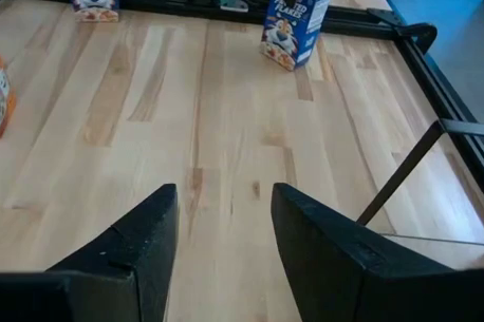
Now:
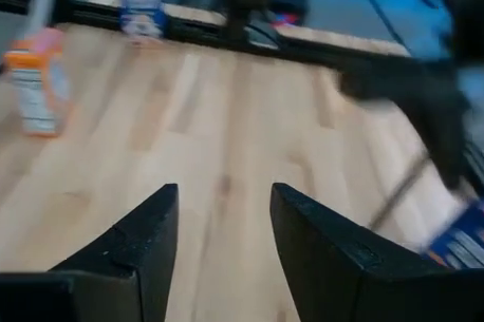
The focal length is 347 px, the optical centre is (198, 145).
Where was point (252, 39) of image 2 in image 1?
[222, 3]
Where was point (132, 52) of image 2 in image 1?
[86, 27]
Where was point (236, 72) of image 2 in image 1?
[205, 43]
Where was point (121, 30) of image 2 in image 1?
[71, 2]
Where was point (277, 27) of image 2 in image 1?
out of view
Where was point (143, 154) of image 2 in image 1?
[101, 151]
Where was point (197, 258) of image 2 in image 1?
hidden
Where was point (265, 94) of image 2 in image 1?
[238, 67]
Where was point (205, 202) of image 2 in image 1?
hidden
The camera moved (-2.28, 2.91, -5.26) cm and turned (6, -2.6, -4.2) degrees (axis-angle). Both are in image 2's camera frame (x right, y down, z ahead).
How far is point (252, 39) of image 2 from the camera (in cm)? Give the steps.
Same point in image 1: (222, 3)
Lens distortion: small
With the camera's turn undone = (222, 3) rotated by (-6, 2.6, 4.2) degrees = (245, 46)
Parallax in x = 245 - 252 = -7 px, too small to triangulate
Depth ≈ 70.1 cm
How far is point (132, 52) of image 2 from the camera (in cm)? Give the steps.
Same point in image 1: (86, 27)
Lens distortion: small
With the camera's turn undone = (86, 27) rotated by (-6, 2.6, 4.2) degrees = (113, 61)
Parallax in x = 113 - 132 = -19 px
Pixels from centre = 113 - 198 = -85 px
Depth = (focal length × move right - pixels from centre × move ahead) / parallax = (347 × (-2.28) - (-85) × (-5.26)) / (-19) = (-791.16 - 447.1) / (-19) = -1238.26 / (-19) = 65.2 cm
